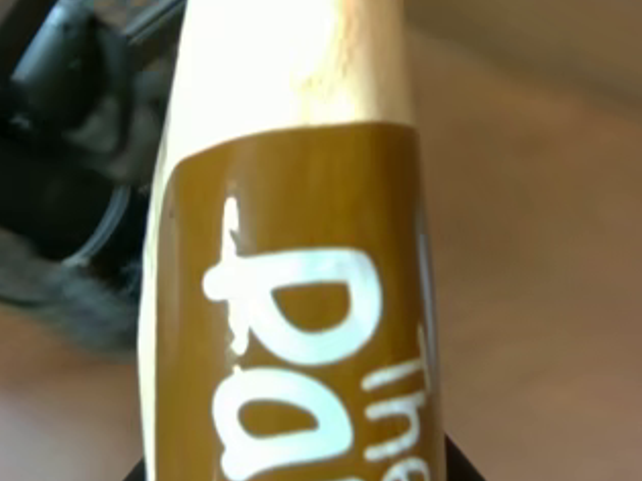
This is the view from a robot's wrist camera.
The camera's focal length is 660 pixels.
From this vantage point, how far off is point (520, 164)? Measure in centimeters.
It's 63.8 cm away.
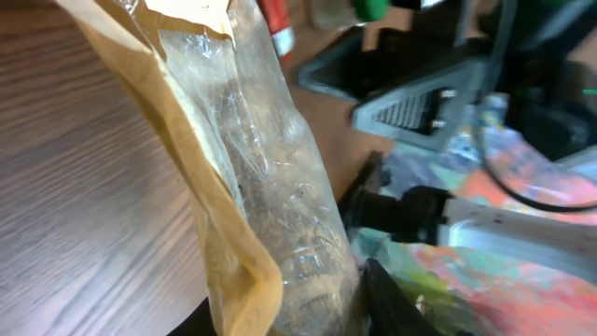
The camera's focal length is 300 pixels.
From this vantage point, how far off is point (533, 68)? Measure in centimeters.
It's 24.2 cm away.
